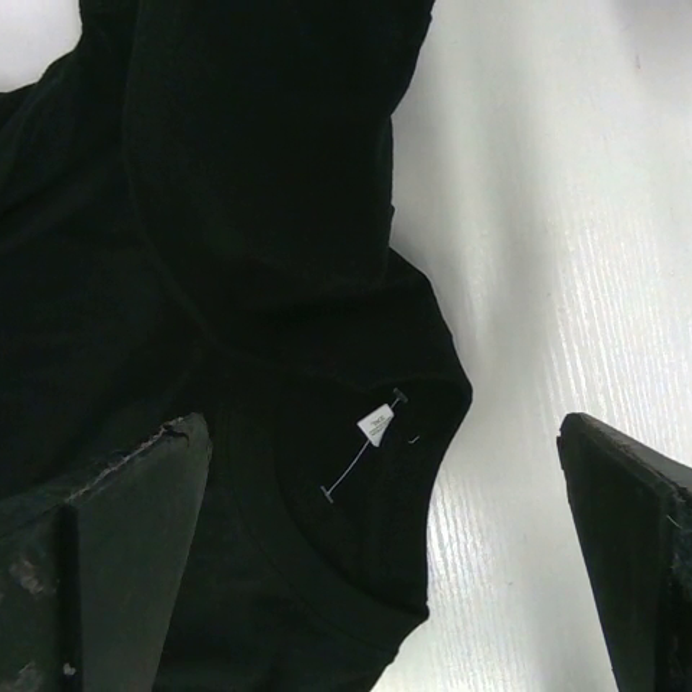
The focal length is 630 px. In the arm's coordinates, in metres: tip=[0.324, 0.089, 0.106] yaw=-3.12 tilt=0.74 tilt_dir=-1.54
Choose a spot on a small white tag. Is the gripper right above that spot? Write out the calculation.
Small white tag: pixel (374, 424)
Spot straight below the gripper: (387, 368)
Error right in the image: about -0.007 m
Error up in the image: about -0.025 m
Image right, in the arm's axes = (cos(yaw), sin(yaw)) = (cos(-3.12), sin(-3.12)) = (-1.000, -0.022)
Image up, in the arm's axes = (-sin(yaw), cos(yaw)) = (0.022, -1.000)
Move = error right * image right + error up * image up = -0.007 * (-1.000, -0.022) + (-0.025) * (0.022, -1.000) = (0.006, 0.025) m
Target = tip + move = (0.324, 0.089) + (0.006, 0.025) = (0.330, 0.114) m
Distance to move = sqrt(0.006^2 + 0.025^2) = 0.026 m
Lined up (within 0.02 m)? 0.026 >= 0.02, so no
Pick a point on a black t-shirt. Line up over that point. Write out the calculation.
Black t-shirt: pixel (81, 260)
Spot straight below the gripper: (387, 368)
Error right in the image: about -0.120 m
Error up in the image: about 0.043 m
Image right, in the arm's axes = (cos(yaw), sin(yaw)) = (cos(-3.12), sin(-3.12)) = (-1.000, -0.022)
Image up, in the arm's axes = (-sin(yaw), cos(yaw)) = (0.022, -1.000)
Move = error right * image right + error up * image up = -0.120 * (-1.000, -0.022) + 0.043 * (0.022, -1.000) = (0.121, -0.040) m
Target = tip + move = (0.324, 0.089) + (0.121, -0.040) = (0.445, 0.049) m
Distance to move = sqrt(0.121^2 + (-0.040)^2) = 0.127 m
Already lined up (within 0.02 m)? 0.127 >= 0.02, so no
